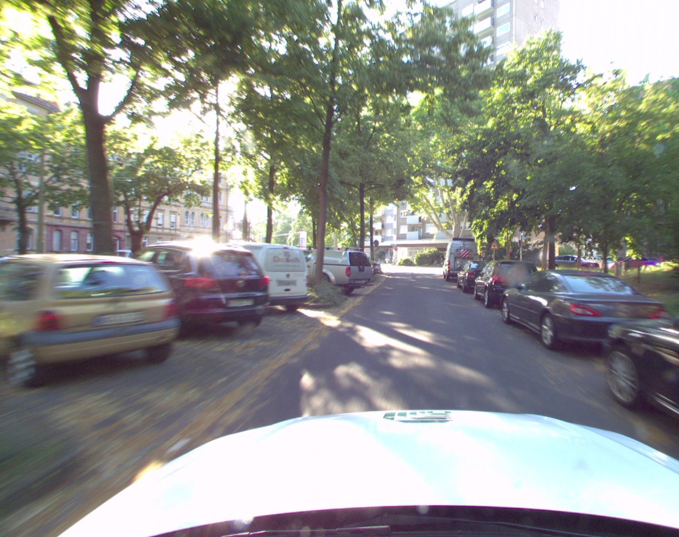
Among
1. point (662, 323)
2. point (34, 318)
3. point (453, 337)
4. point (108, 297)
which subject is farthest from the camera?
point (453, 337)

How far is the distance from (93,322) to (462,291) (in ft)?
48.9

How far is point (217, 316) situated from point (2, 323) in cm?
276

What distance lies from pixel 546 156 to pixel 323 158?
23.7 feet

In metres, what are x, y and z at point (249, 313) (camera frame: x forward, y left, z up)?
(8.11, 1.56, -0.80)

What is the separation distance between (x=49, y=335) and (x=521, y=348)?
6.27 metres

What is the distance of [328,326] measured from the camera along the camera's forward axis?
9338 mm

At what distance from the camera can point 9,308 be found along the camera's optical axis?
5.57 metres

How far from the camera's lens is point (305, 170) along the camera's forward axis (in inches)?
800

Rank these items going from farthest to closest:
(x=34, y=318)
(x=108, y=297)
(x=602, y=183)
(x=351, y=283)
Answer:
1. (x=351, y=283)
2. (x=602, y=183)
3. (x=108, y=297)
4. (x=34, y=318)

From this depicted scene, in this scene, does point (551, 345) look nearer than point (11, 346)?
No

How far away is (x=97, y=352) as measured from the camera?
5420 millimetres

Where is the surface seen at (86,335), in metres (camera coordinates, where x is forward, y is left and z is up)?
(5.33, 2.78, -0.74)

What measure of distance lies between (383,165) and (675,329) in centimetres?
2151

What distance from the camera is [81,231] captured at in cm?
5140

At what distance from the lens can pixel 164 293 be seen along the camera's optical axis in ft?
19.8

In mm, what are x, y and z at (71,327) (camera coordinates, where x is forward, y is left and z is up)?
(5302, 2915, -637)

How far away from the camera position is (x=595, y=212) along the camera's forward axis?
1191 centimetres

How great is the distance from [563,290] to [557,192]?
6772 mm

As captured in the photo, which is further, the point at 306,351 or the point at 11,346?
the point at 306,351

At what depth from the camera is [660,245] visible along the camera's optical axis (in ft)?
36.4

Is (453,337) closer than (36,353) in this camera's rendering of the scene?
No

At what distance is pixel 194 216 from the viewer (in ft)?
236
